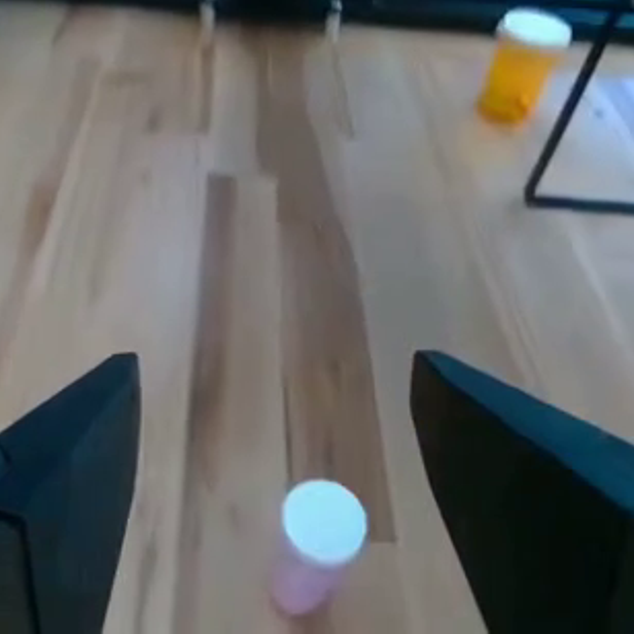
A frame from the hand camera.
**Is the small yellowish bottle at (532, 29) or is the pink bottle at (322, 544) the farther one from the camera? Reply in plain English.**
The small yellowish bottle, it's more distant.

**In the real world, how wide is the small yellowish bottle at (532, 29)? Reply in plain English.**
About 3.9 cm across.

